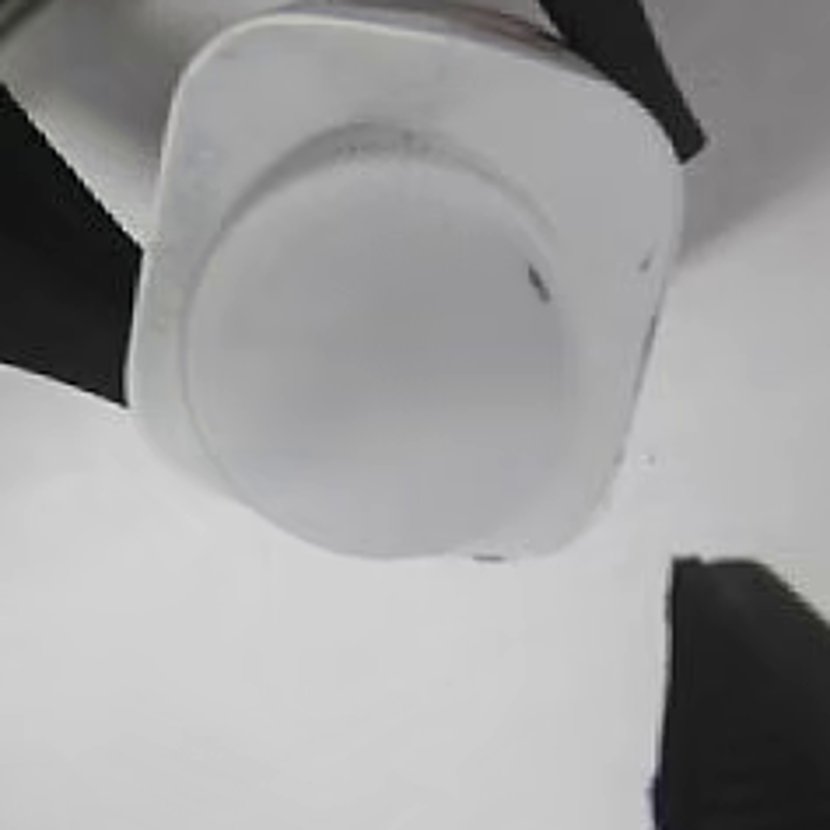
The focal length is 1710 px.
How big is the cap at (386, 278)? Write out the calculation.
Actual span: about 5.9 cm
Edge pixels: (149, 236), (656, 327)
Span in pixels = sqrt((656 - 149)^2 + (327 - 236)^2) = 515 px
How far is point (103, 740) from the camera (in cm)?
30.9
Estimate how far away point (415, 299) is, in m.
0.169
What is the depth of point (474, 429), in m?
0.171
